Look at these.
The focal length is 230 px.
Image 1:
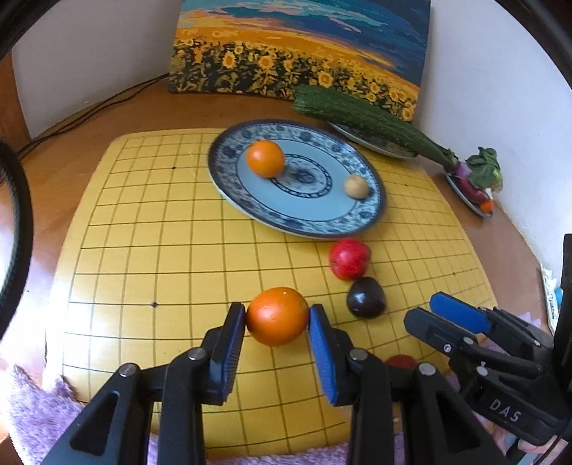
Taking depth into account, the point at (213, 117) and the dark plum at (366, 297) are 0.293 m apart.
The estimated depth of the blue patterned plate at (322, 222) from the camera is 0.190 m.
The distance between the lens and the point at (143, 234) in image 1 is 0.151 m.
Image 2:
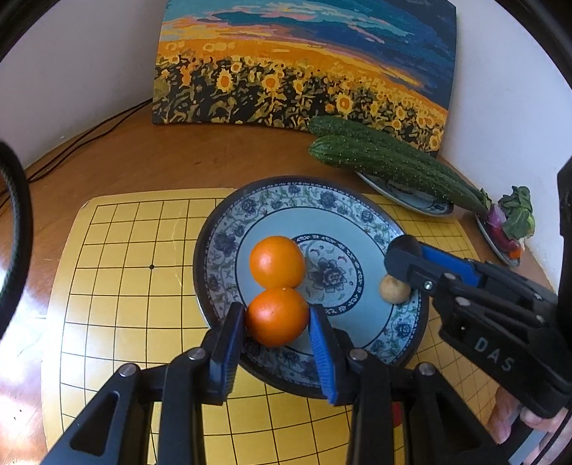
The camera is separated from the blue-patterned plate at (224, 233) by 0.159 m.
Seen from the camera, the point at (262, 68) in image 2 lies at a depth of 0.259 m.
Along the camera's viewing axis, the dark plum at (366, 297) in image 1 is 0.139 m out.
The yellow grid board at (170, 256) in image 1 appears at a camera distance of 0.146 m.
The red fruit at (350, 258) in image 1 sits 0.149 m from the camera.
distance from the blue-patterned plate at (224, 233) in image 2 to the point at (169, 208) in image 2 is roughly 0.061 m
